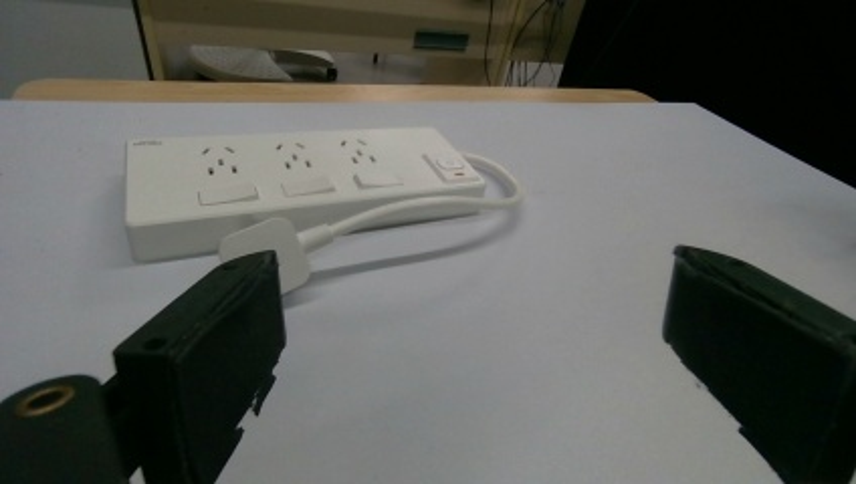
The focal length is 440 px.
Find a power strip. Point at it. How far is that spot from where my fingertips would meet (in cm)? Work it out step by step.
Where the fingertips would meet: at (465, 271), depth ≈ 11.4 cm
Power strip: at (212, 184), depth ≈ 24.7 cm
Ahead = object depth − fingertip depth = 24.7 − 11.4 = 13.3 cm
Right of the fingertips ≈ -13.1 cm
Down from the fingertips ≈ -4.0 cm
Straight-line distance = √(ahead² + right² + down²) = √(13.3² + (-13.1)² + (-4.0)²) = 19.1 cm
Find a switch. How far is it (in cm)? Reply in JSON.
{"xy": [239, 192], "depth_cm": 24.2}
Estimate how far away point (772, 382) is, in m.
0.069
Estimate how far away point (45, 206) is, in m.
0.245
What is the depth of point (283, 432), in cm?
17.4
